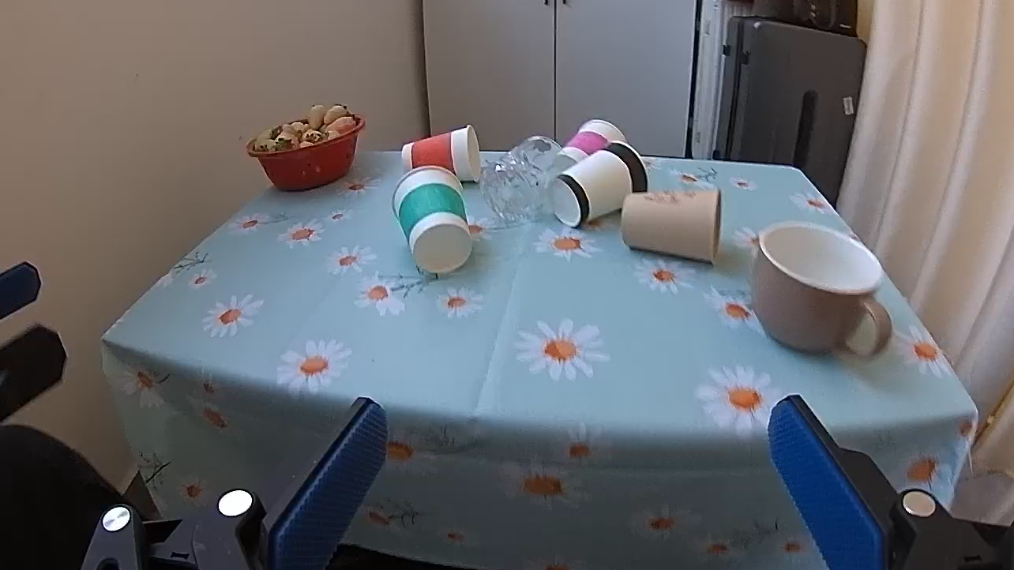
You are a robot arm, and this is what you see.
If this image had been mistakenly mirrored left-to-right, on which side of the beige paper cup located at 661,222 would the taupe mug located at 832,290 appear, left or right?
Left.
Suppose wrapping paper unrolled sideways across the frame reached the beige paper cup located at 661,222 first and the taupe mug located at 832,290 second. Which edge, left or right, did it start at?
Left.
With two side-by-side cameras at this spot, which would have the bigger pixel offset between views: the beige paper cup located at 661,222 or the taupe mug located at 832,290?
The taupe mug.
